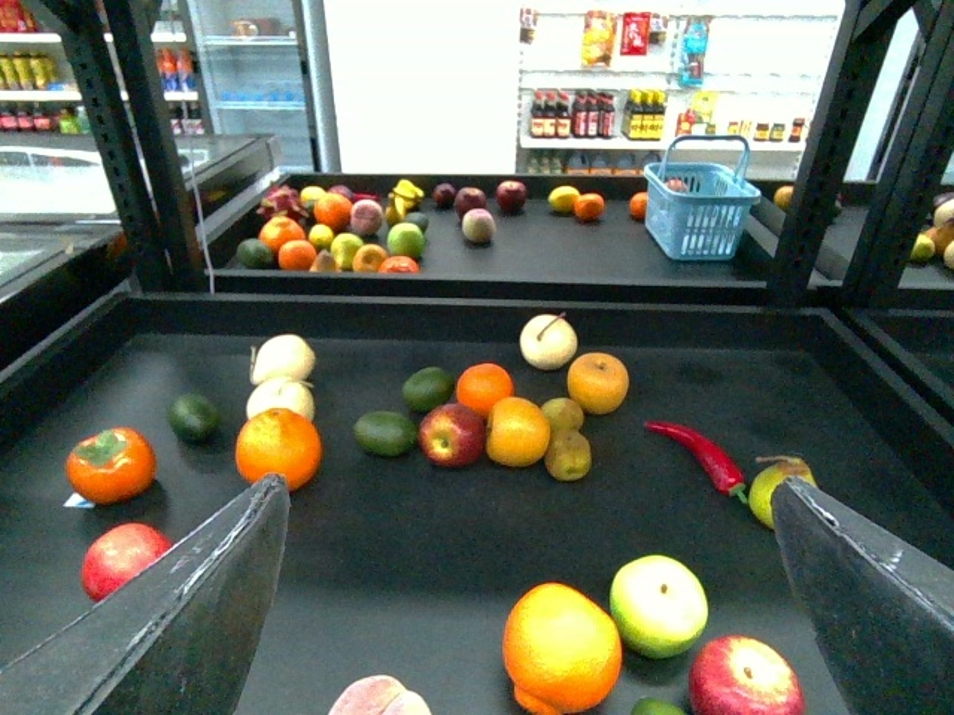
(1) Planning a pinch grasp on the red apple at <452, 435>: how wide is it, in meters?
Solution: About 0.080 meters
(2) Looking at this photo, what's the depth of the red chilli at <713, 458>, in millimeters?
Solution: About 715 millimeters
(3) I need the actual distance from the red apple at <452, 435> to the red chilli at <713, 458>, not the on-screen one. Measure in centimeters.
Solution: About 31.6 centimeters
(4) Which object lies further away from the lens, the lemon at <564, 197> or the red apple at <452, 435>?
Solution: The lemon
